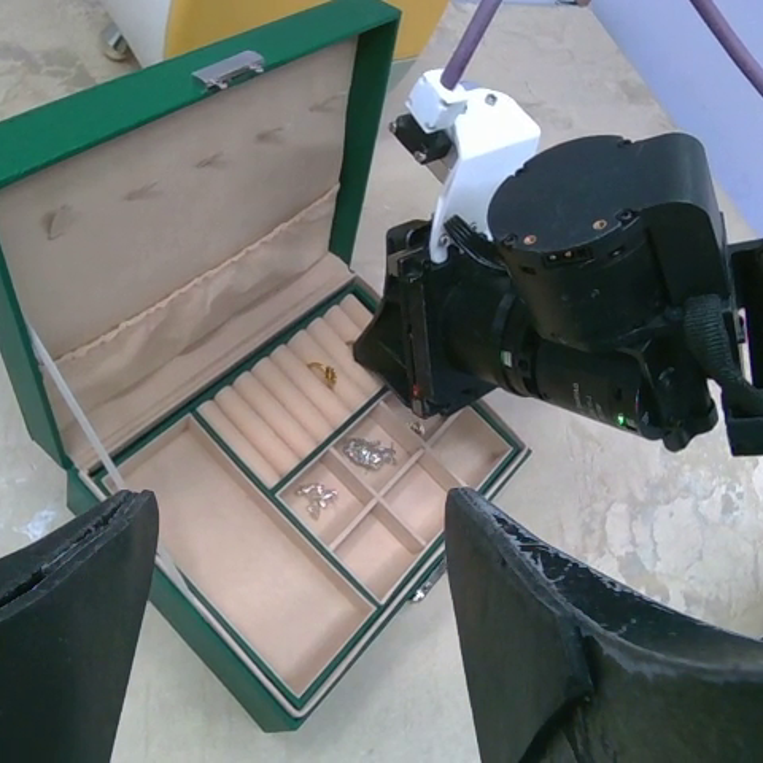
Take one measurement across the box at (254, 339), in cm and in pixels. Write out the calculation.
Actual size ≈ 28.6 cm
Opposite edges: (156, 66), (365, 646)
Size in the image = √((365 - 156)² + (646 - 66)²) = 617 px
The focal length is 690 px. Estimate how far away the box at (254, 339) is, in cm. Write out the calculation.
Distance from the camera = focal length · actual size / size in the image = 690 · 28.6 / 617 = 32.0 cm
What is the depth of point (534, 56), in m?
0.775
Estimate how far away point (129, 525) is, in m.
0.123
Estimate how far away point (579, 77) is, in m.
0.789
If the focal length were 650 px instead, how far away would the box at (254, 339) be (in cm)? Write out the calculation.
Distance from the camera = focal length · actual size / size in the image = 650 · 28.6 / 617 = 30.1 cm
